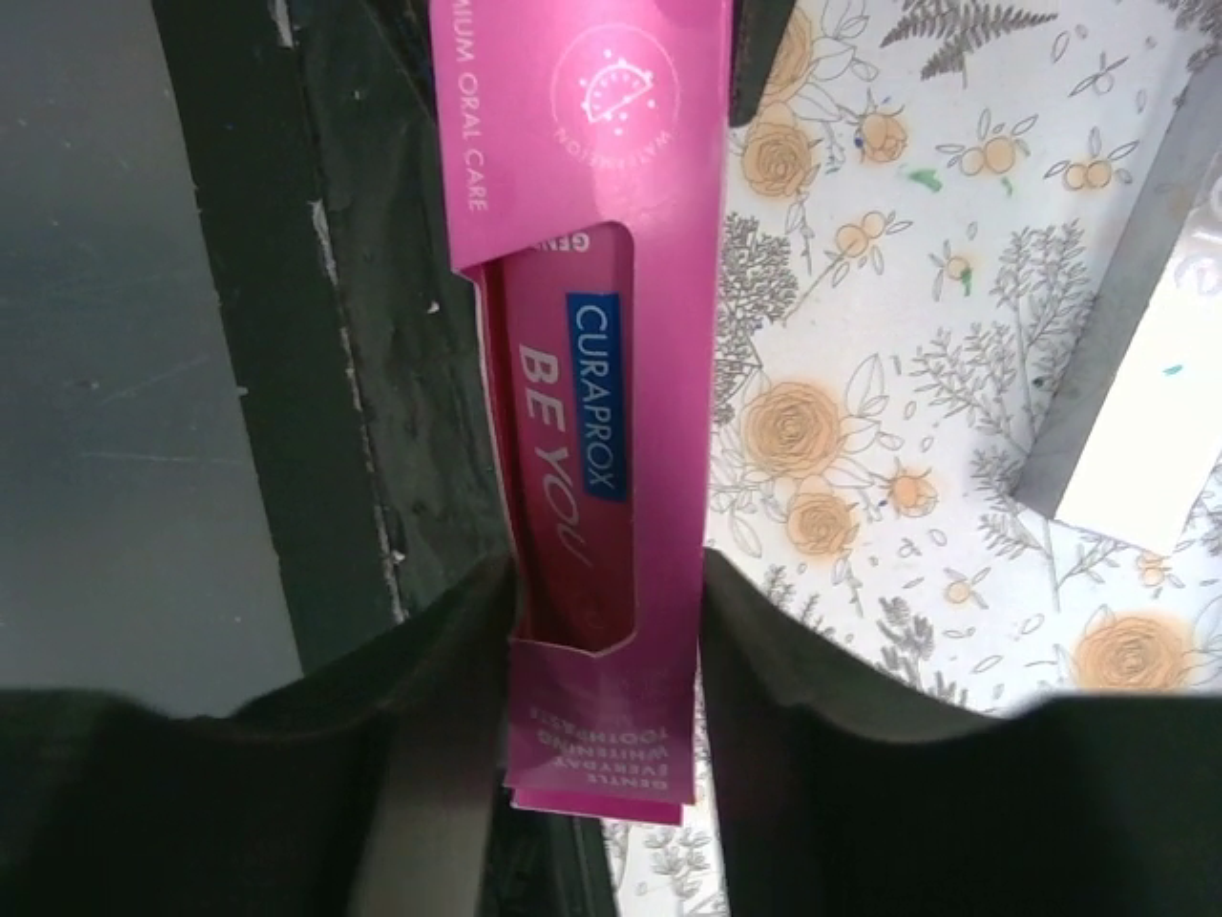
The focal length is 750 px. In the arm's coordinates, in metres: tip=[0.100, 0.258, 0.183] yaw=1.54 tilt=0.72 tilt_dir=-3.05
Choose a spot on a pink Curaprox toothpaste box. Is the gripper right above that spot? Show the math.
Pink Curaprox toothpaste box: pixel (579, 106)
Spot straight below the gripper: (604, 563)
Offset right in the picture ~ 0.003 m
Offset up in the picture ~ 0.071 m
Picture right, in the arm's axes = (cos(yaw), sin(yaw)) = (cos(1.54), sin(1.54)) = (0.031, 1.000)
Picture up, in the arm's axes = (-sin(yaw), cos(yaw)) = (-1.000, 0.031)
Move = offset right * picture right + offset up * picture up = 0.003 * (0.031, 1.000) + 0.071 * (-1.000, 0.031) = (-0.071, 0.005) m
Target = tip + move = (0.100, 0.258) + (-0.071, 0.005) = (0.029, 0.263) m
Distance to move = sqrt((-0.071)**2 + 0.005**2) = 0.071 m
Lined up (within 0.02 m)? 0.071 >= 0.02, so no
